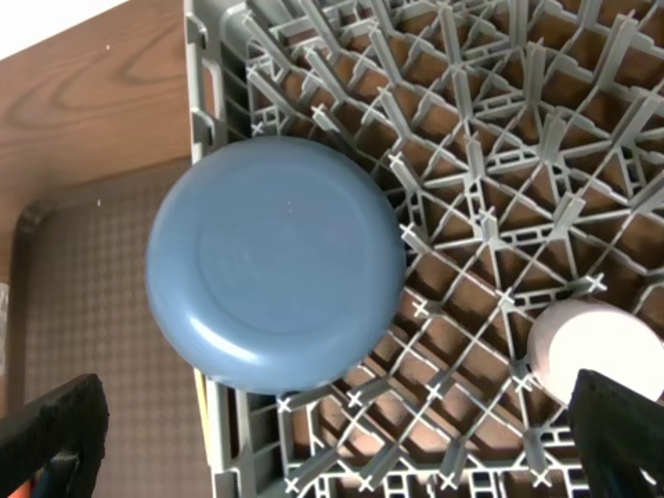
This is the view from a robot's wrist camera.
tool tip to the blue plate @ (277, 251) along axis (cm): 20.5
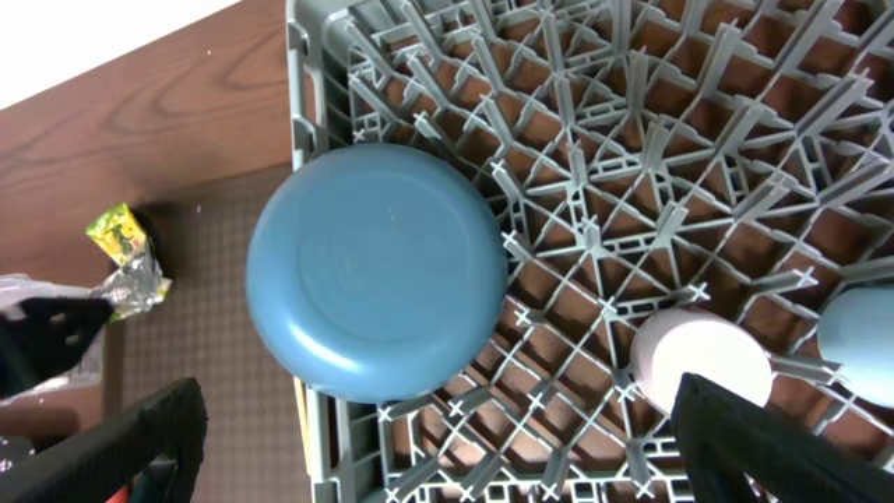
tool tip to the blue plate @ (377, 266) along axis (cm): 20.2
